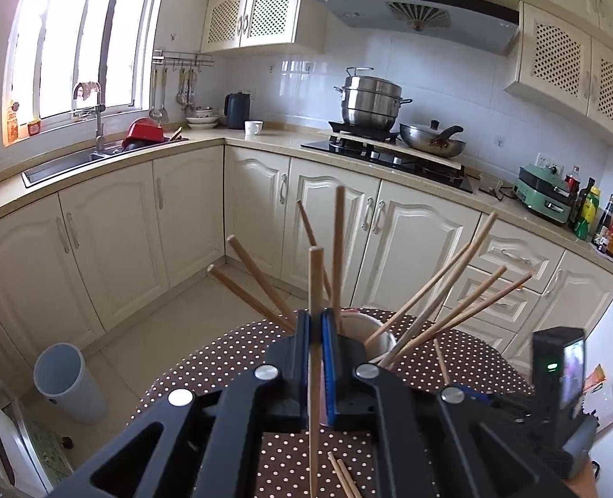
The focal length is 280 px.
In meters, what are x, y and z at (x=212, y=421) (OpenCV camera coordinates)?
(-0.028, 0.050, 0.066)

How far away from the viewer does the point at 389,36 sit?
115.0 centimetres

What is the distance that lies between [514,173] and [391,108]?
776 mm

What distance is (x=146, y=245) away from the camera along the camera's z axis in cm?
107.2

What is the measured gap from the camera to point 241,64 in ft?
5.377

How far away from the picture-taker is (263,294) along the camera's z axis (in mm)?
1446

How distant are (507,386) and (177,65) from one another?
2.048 m

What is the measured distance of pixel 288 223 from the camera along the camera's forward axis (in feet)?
4.280

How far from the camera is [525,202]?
2.857 feet

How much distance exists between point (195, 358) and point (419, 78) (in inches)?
61.76

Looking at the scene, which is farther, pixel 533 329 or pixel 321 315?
pixel 533 329

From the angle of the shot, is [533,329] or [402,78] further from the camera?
[402,78]

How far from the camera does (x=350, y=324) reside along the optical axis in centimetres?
26.4

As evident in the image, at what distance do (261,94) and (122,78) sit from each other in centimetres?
97.2

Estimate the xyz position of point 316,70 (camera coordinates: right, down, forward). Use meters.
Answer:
(0.055, -1.106, 1.456)

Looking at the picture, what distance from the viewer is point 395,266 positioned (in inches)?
43.78

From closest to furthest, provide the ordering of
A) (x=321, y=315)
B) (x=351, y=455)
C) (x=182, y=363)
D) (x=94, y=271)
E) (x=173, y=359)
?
(x=321, y=315), (x=351, y=455), (x=182, y=363), (x=94, y=271), (x=173, y=359)

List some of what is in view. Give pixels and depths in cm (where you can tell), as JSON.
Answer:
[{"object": "wooden chopstick", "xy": [315, 307], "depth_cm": 12.4}, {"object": "polka-dot table", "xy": [229, 351], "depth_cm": 32.9}, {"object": "pink holder cup", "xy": [356, 325], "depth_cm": 26.4}, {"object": "grey bin", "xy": [68, 378]}]
